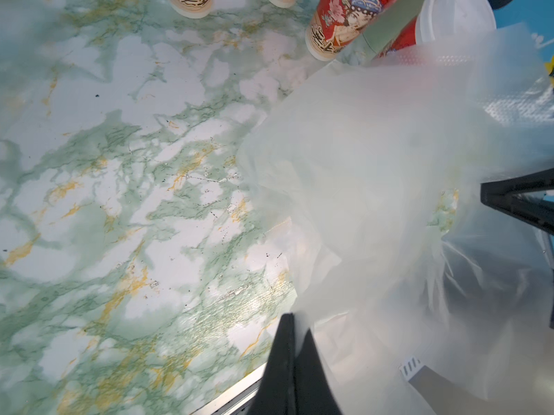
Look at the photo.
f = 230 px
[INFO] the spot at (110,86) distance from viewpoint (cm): 26.7
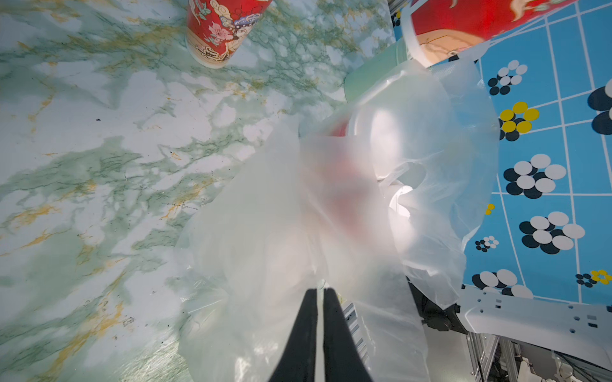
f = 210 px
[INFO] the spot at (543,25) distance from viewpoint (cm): 49.0
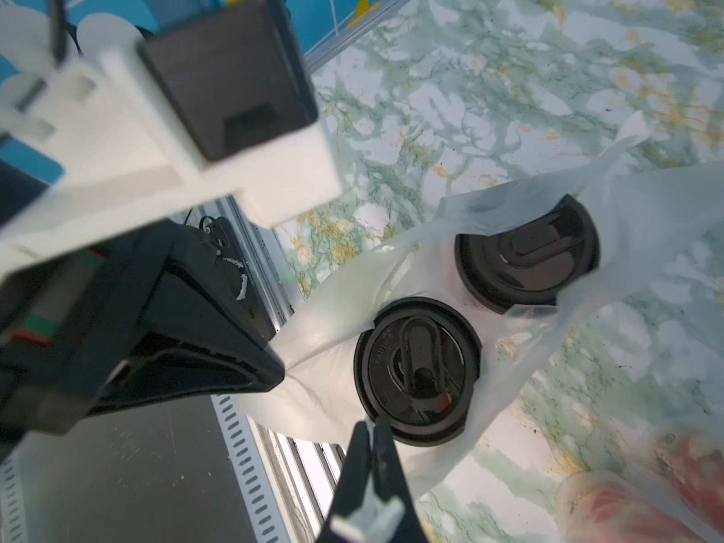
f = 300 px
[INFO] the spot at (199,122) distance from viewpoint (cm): 6.0
